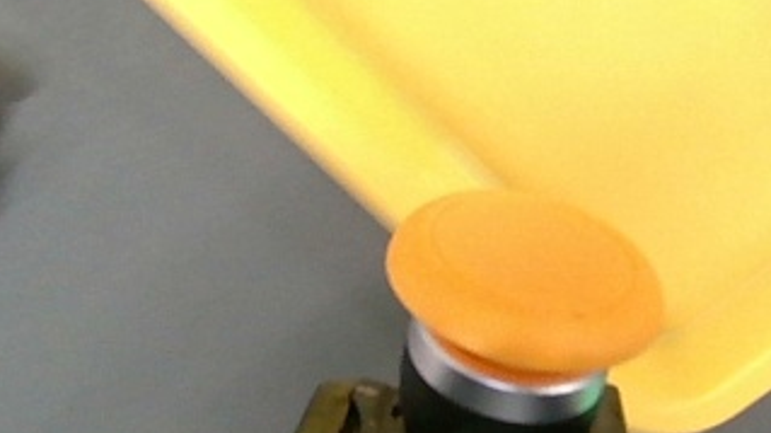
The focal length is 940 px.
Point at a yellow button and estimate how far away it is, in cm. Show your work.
Pixel: (516, 279)
Endpoints: (389, 276), (659, 290)
Size in the image = sqrt((659 - 389)^2 + (290 - 276)^2) = 270 px
True size ≈ 3.7 cm
Depth = focal length * true size / size in the image = 940 * 3.7 / 270 = 12.9 cm
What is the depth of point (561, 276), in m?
0.13
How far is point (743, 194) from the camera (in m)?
0.34
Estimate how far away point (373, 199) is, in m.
0.31
